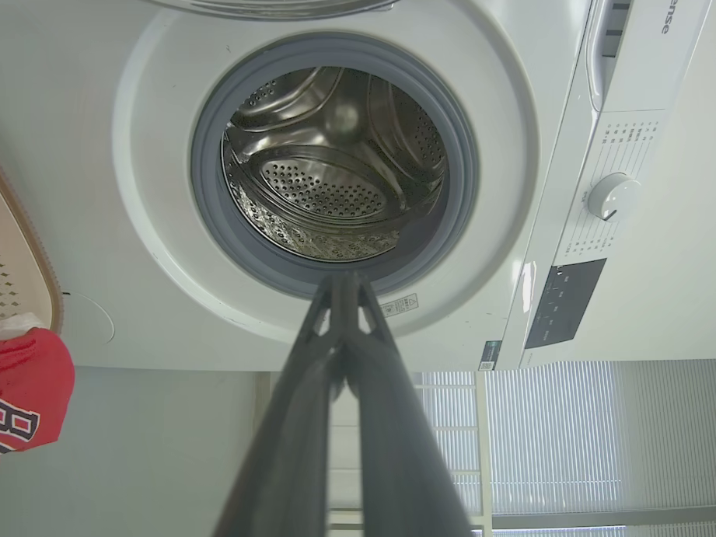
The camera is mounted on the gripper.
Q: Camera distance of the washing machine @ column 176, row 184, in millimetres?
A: About 462 mm
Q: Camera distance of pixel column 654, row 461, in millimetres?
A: About 1866 mm
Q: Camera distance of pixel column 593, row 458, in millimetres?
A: About 1897 mm
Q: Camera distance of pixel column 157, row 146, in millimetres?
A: About 434 mm
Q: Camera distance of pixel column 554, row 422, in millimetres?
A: About 1944 mm
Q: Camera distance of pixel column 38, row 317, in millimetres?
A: About 450 mm
